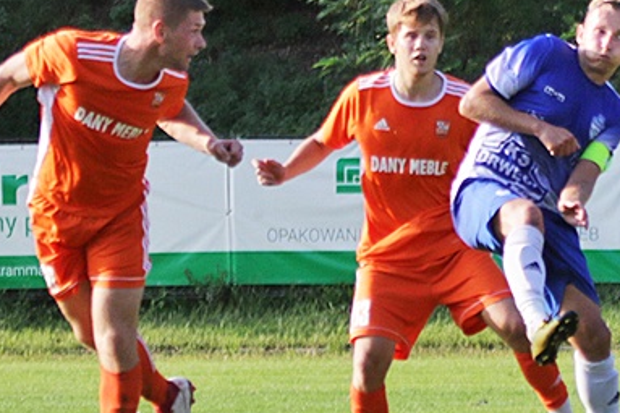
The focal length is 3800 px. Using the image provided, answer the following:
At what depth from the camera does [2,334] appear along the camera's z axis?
4032cm

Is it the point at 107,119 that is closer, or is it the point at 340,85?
the point at 107,119

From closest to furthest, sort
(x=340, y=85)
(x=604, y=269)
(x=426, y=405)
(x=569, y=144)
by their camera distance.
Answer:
(x=569, y=144) < (x=426, y=405) < (x=604, y=269) < (x=340, y=85)

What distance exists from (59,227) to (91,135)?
1.46 ft

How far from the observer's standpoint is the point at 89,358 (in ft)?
127

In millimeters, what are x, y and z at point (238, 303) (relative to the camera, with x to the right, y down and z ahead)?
(-781, 1066, 41771)

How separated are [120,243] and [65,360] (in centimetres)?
2258

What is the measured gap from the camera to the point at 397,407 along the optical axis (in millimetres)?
26080

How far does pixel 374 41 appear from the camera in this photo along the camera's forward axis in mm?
50474

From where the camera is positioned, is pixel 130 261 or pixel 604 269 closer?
pixel 130 261

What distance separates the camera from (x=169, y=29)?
15.1 m

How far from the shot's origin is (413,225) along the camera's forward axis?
1793cm

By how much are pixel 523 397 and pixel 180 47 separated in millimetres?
12425

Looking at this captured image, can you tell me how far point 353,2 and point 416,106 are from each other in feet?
109

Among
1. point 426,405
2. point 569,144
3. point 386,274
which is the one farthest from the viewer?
point 426,405

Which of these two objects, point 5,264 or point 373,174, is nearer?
point 373,174

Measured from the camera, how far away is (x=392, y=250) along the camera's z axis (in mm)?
17854

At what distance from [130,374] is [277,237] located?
2466 cm

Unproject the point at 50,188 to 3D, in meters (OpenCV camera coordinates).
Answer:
(-1.08, -0.07, 15.85)

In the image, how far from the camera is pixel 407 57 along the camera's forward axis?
17.6 metres

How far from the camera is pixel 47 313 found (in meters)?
42.6

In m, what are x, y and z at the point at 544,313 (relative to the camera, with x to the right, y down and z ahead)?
(0.90, 0.41, 14.53)

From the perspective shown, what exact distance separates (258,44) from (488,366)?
2653cm
